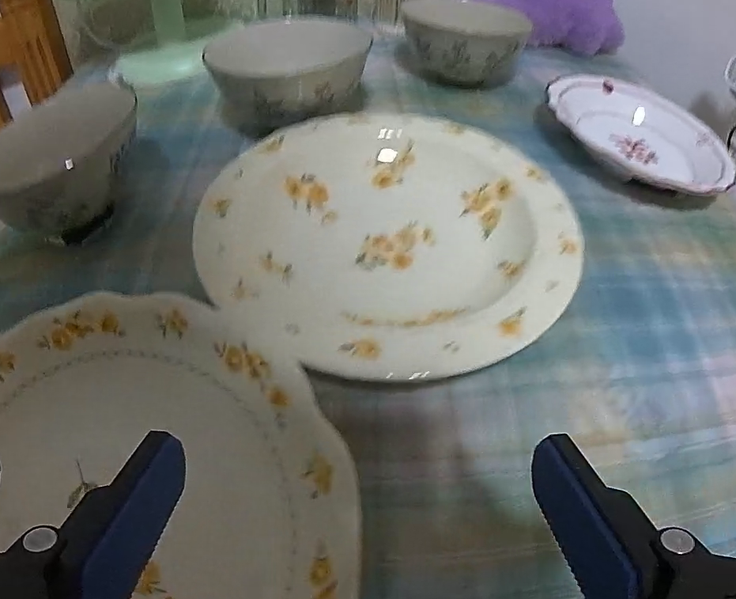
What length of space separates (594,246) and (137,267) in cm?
28.3

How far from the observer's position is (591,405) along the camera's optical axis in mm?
214

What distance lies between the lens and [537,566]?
167 millimetres

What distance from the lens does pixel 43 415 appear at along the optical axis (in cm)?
18.9

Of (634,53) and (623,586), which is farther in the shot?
(634,53)

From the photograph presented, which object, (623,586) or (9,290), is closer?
(623,586)

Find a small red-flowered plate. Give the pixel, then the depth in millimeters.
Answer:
[637,144], 366 millimeters

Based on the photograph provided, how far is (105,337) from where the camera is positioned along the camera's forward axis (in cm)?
20.6

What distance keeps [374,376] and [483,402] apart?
0.060 m

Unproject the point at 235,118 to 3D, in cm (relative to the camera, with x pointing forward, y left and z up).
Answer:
(38.2, 11.2, 15.3)

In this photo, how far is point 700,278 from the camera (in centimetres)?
27.1

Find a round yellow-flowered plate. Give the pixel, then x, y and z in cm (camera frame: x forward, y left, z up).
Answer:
(393, 238), at (27.7, -1.4, 3.5)

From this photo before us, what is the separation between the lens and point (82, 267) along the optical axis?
0.880ft

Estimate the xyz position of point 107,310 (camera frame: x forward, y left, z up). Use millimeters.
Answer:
(206, 122, -5)

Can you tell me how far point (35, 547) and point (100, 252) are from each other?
10.00 inches

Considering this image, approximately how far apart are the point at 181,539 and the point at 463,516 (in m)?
0.114

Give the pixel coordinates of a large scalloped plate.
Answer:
(223, 490)

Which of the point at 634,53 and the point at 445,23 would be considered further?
the point at 634,53

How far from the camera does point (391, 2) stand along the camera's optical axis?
484mm

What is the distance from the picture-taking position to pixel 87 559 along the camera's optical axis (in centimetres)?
6.2
